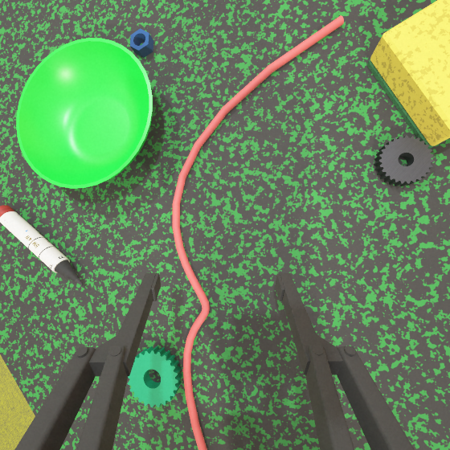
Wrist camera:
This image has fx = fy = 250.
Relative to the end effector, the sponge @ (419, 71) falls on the right.
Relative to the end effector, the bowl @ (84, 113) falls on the left.
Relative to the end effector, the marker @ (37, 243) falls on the left.
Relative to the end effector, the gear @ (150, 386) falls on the left.
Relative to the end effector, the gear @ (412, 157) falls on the right.
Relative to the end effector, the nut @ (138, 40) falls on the left.
